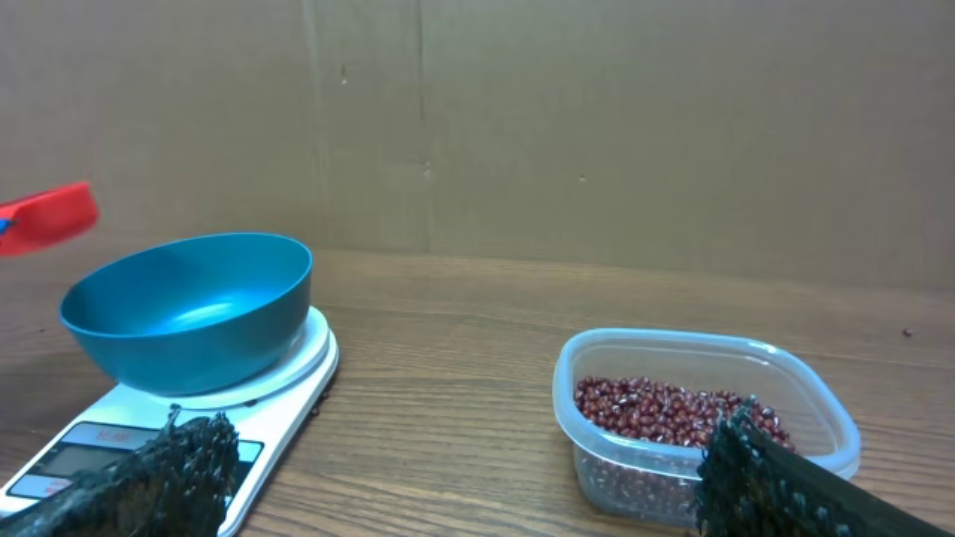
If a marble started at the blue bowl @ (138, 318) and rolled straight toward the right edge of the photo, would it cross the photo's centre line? yes
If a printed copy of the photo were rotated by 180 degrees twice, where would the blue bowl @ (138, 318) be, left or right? left
